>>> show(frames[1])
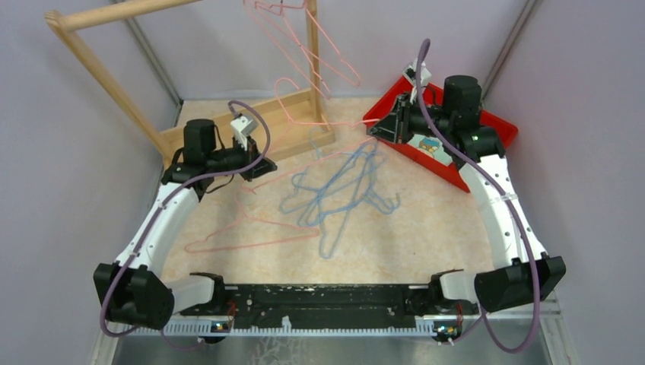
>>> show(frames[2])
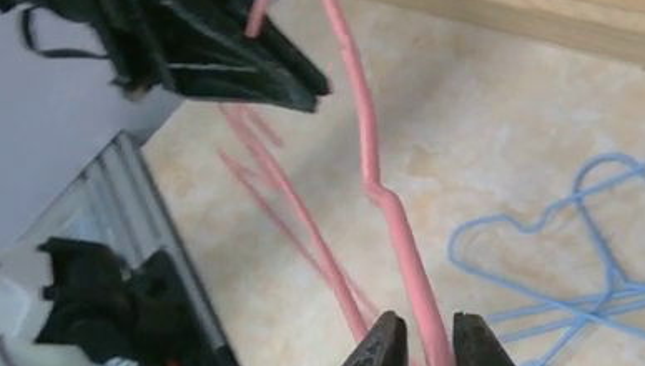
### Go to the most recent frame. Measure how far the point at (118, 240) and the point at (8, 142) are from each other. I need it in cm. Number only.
17.4

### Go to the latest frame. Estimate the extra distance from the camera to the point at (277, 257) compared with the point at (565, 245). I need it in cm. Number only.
18.0

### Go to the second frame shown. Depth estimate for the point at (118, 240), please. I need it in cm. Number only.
84.7

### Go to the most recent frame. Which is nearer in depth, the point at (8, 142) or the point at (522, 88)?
point at (522, 88)

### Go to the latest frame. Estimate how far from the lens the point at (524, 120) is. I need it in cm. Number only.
57.5

